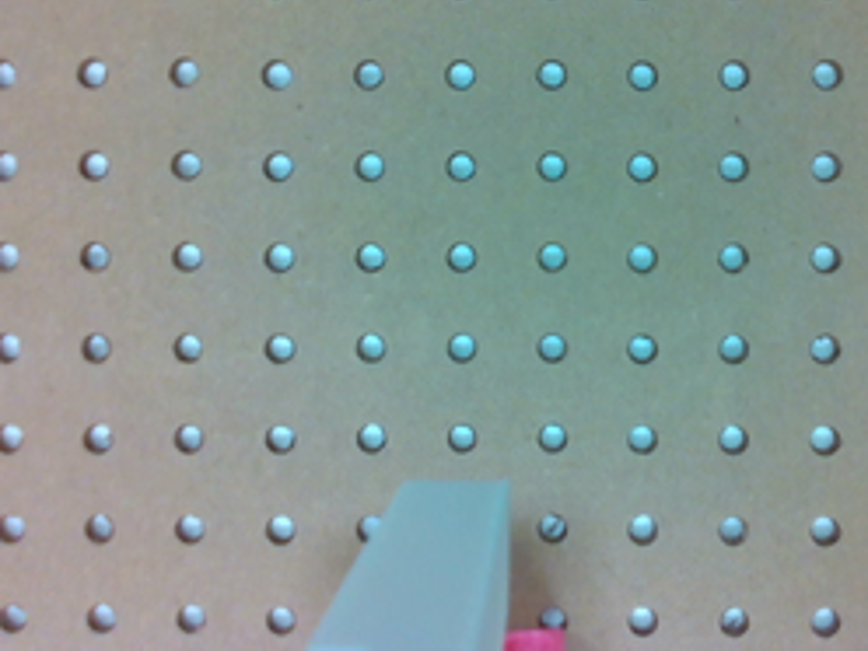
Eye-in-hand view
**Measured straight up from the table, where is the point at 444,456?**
0.000 m

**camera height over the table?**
0.298 m

